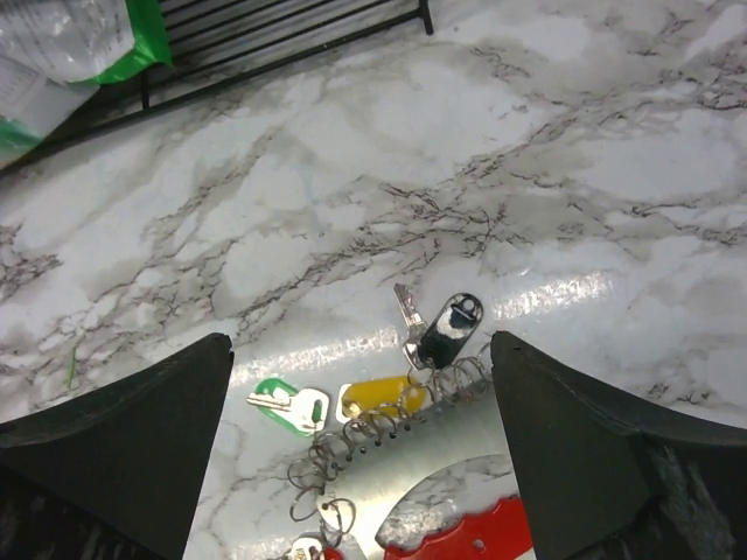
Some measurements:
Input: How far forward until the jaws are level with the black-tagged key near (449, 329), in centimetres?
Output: Around 7.0 centimetres forward.
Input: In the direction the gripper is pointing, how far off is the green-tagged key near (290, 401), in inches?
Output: 1.9 inches from the fingertips.
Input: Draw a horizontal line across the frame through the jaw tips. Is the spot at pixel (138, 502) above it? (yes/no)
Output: No.
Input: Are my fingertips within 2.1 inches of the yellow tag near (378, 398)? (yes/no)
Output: No.
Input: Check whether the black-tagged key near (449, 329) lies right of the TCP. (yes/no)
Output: Yes.
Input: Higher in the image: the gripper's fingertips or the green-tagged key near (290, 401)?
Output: In the image, the gripper's fingertips appear higher than the green-tagged key near (290, 401).
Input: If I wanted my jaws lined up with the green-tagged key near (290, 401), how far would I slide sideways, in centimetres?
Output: Looks like 4.8 centimetres to the left.
